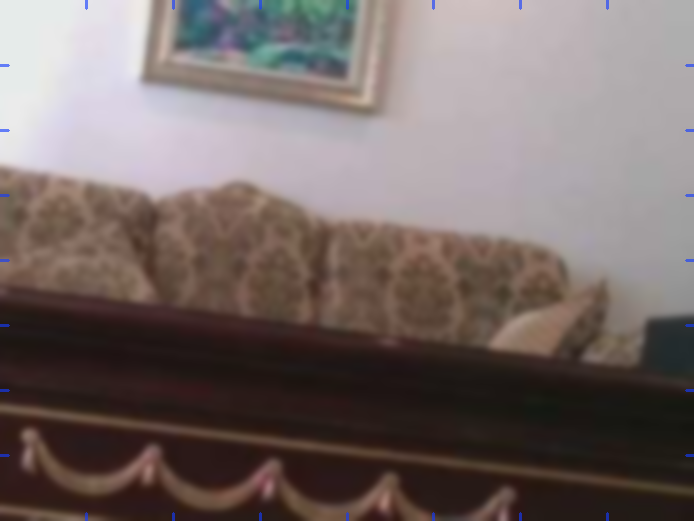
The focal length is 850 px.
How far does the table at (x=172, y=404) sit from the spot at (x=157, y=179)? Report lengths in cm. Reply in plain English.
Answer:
It comes to 218 centimeters.
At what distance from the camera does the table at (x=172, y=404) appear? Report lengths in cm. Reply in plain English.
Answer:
Roughly 74 centimeters from the viewpoint.
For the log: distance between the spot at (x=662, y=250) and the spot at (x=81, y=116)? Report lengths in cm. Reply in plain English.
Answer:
Estimated: 204 centimeters.
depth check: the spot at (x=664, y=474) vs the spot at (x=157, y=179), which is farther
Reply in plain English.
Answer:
The more distant is the spot at (x=157, y=179).
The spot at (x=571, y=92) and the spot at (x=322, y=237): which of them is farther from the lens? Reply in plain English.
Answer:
The spot at (x=571, y=92) is the farther one.
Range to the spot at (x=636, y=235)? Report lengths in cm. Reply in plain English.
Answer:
Its depth is about 314 centimeters.
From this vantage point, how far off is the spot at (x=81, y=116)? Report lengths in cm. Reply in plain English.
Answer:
I'd say 280 centimeters.
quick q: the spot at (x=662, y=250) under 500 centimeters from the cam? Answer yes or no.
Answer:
Yes
